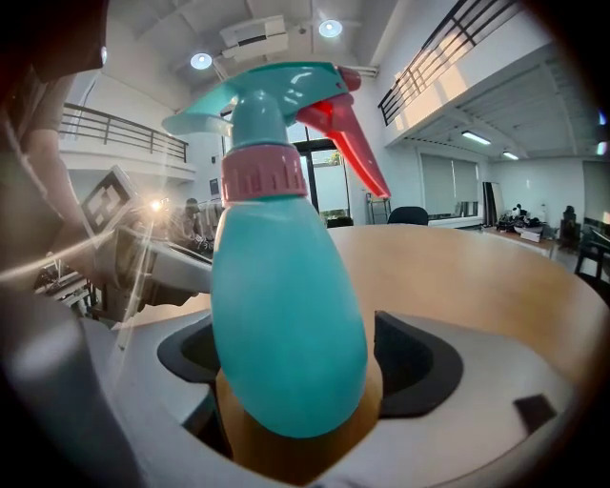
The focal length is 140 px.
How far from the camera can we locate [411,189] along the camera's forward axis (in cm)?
323.9

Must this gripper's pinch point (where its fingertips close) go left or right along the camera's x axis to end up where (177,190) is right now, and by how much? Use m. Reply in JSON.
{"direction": "left", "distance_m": 3.917}

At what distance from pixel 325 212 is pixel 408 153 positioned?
287.1 cm

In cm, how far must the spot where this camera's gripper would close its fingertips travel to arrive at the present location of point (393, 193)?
424.6

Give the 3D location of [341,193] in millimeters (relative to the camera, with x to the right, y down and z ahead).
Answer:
(1068, -1362, 3662)

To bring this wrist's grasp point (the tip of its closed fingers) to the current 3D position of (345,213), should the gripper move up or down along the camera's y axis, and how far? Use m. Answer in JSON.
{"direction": "up", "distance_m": 0.891}

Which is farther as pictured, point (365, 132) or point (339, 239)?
point (365, 132)

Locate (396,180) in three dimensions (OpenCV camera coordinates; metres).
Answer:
(2.488, -1.670, 3.225)

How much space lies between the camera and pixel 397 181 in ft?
10.58

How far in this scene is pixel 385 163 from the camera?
313.9 centimetres

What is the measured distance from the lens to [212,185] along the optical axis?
3.49 metres

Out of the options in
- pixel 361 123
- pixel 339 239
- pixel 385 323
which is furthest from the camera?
pixel 361 123

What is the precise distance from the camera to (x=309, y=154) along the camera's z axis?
343.3cm

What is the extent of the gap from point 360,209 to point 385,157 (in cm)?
154.6

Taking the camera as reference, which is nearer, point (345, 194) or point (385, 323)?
point (385, 323)

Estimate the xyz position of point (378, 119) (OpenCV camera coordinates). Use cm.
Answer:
(202.7, -327.1, 281.1)

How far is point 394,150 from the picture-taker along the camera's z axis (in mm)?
3017

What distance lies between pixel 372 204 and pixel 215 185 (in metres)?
4.22

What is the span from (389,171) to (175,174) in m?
5.61

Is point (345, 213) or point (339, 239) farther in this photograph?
point (345, 213)

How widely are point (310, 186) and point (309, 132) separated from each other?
4.866 feet

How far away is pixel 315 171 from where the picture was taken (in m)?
3.57

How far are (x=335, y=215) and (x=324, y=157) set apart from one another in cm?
159.4

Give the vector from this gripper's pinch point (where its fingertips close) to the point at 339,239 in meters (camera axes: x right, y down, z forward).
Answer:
(0.139, -0.067, 0.385)

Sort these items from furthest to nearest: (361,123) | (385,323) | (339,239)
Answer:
(361,123), (339,239), (385,323)

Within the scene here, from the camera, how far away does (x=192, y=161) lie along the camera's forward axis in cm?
331.7

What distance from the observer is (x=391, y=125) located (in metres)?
2.44
